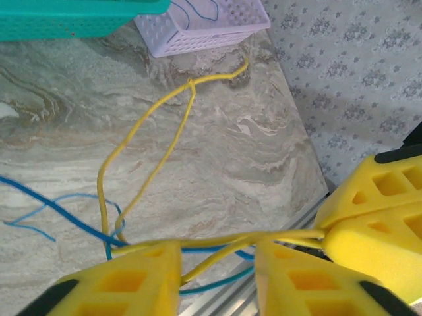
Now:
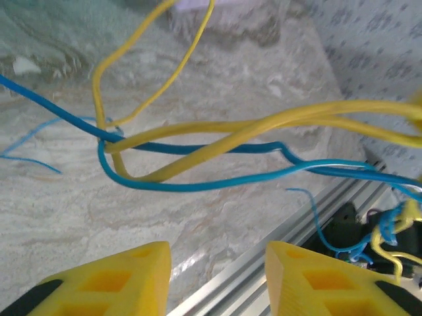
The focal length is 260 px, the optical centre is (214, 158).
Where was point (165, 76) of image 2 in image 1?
[140, 118]
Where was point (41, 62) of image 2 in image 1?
[20, 108]
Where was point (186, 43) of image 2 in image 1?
[161, 87]
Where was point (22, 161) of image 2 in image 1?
out of view
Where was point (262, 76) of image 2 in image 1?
[232, 116]
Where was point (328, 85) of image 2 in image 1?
[293, 123]
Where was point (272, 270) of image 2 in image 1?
on the gripper
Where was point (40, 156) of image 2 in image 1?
[13, 199]
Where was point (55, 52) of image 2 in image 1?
[34, 98]
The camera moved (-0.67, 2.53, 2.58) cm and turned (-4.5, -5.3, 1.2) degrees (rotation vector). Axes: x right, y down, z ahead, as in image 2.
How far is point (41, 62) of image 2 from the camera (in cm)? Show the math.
Same point in image 1: (20, 108)
Lens distortion: small
Without the rotation = (20, 108) rotated by (4.5, 5.3, -1.2) degrees = (51, 94)
Disparity in y = 94 − 62 = 32 px
Pixels from centre = 94 − 158 = -64 px
Depth = (focal length × move down − pixels from centre × move ahead) / disparity = (260 × 2.53 − (-64) × 2.58) / 32 = (657.8 − (-165.12)) / 32 = 822.92 / 32 = 25.7 cm
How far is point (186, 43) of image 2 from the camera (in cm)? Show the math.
Same point in image 1: (161, 87)
Lens distortion: small
Without the rotation = (161, 87) rotated by (4.5, 5.3, -1.2) degrees = (183, 67)
Disparity in y = 67 − 43 = 24 px
Pixels from centre = 67 − 158 = -91 px
Depth = (focal length × move down − pixels from centre × move ahead) / disparity = (260 × 2.53 − (-91) × 2.58) / 24 = (657.8 − (-234.78)) / 24 = 892.58 / 24 = 37.2 cm
